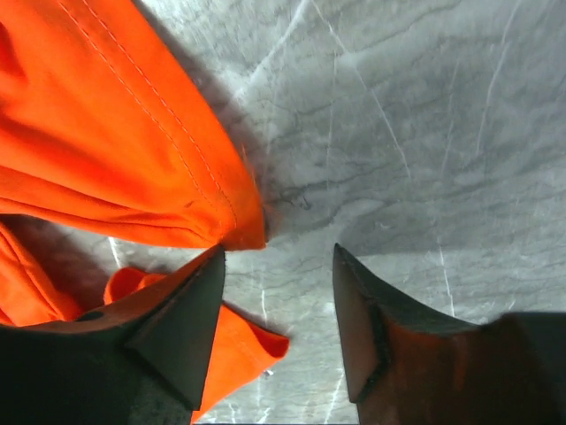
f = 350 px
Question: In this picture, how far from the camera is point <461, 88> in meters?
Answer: About 0.107m.

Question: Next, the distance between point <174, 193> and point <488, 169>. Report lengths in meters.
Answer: About 0.117m.

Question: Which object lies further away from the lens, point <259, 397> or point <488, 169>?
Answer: Point <259, 397>.

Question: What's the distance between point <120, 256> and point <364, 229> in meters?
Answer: About 0.121m.

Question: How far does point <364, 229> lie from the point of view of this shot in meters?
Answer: About 0.144m.

